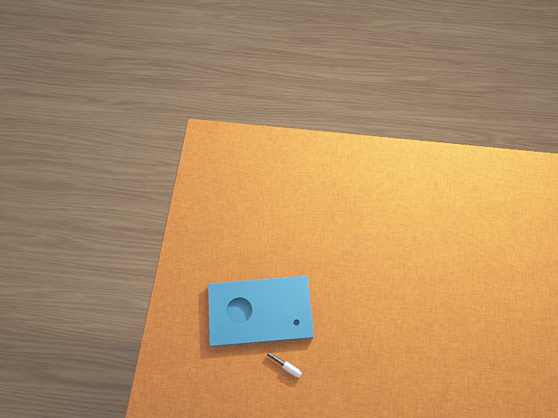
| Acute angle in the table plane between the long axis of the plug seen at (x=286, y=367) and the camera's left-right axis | 33 deg |
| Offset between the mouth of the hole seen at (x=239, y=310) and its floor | 11mm |
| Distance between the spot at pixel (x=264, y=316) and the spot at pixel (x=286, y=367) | 82mm |
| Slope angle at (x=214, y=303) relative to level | 0 deg |
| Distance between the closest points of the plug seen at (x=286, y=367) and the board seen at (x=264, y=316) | 16mm |
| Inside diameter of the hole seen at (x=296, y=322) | 10mm |
